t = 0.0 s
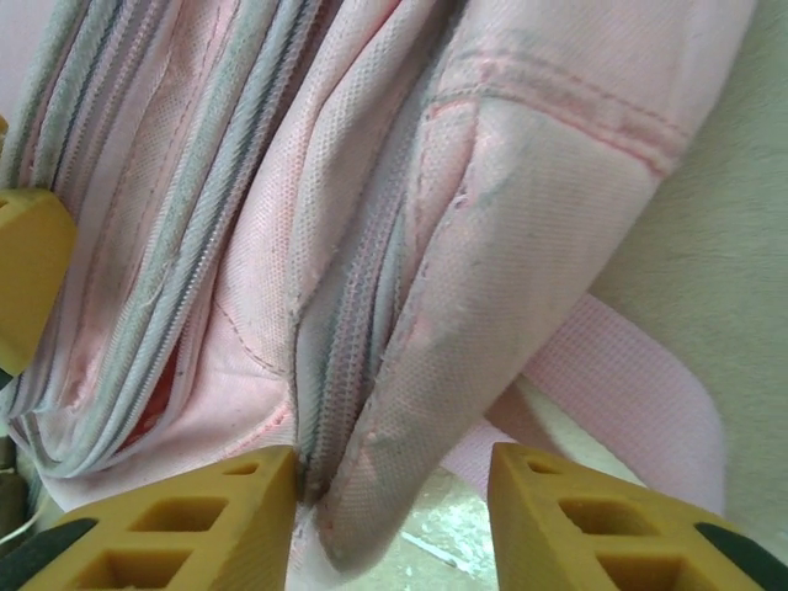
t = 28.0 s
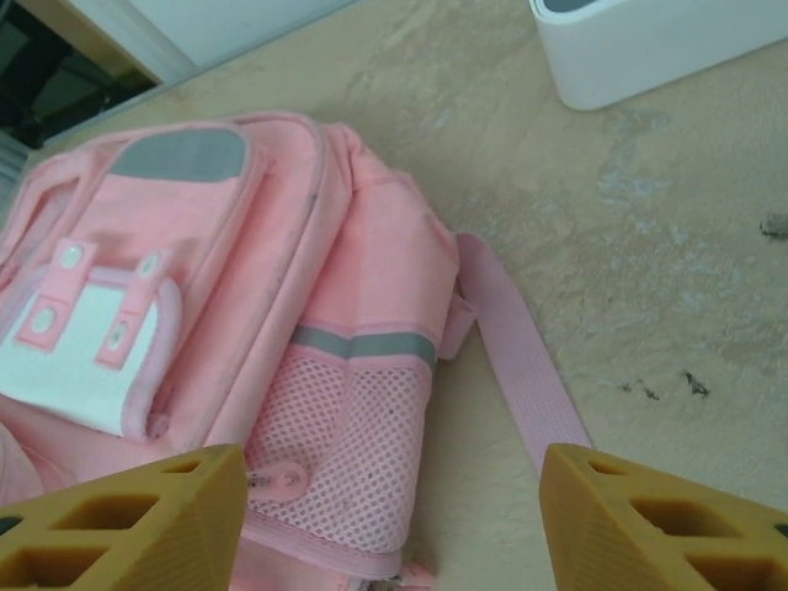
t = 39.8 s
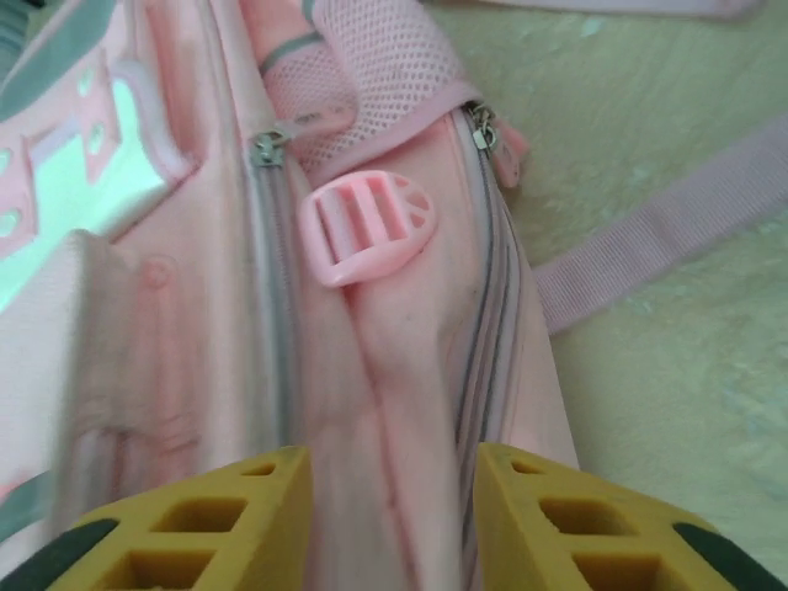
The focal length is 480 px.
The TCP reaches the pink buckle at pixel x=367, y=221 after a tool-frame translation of 0.009 metres to the left, 0.033 metres up and 0.058 metres forward.
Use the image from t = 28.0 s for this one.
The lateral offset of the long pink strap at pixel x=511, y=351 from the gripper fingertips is 0.053 metres to the right.
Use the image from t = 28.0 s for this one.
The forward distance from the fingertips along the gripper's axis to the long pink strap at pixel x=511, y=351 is 0.123 metres.
